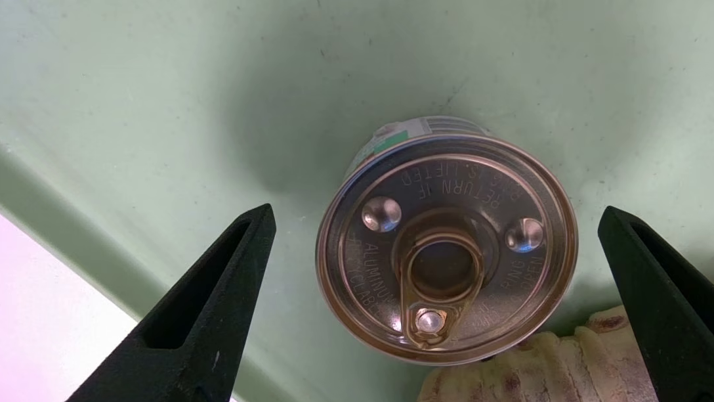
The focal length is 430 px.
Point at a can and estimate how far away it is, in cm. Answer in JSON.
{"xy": [449, 238], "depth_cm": 10.4}
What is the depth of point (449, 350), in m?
0.121
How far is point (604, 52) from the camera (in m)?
0.121
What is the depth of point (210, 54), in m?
0.117
